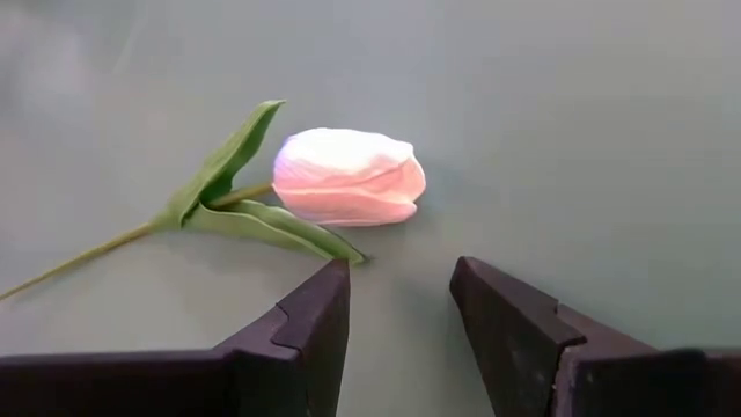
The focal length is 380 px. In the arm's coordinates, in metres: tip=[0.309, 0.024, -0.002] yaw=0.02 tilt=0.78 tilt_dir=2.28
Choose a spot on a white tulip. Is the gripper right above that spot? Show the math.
White tulip: pixel (349, 177)
Spot straight below the gripper: (427, 273)
Error right in the image: about -0.005 m
Error up in the image: about 0.023 m
Image right, in the arm's axes = (cos(yaw), sin(yaw)) = (cos(0.02), sin(0.02)) = (1.000, 0.020)
Image up, in the arm's axes = (-sin(yaw), cos(yaw)) = (-0.020, 1.000)
Move = error right * image right + error up * image up = -0.005 * (1.000, 0.020) + 0.023 * (-0.020, 1.000) = (-0.005, 0.023) m
New position = tip + move = (0.309, 0.024) + (-0.005, 0.023) = (0.304, 0.047) m
Distance to move = sqrt((-0.005)^2 + 0.023^2) = 0.024 m
Lined up (within 0.02 m)? 0.024 >= 0.02, so no
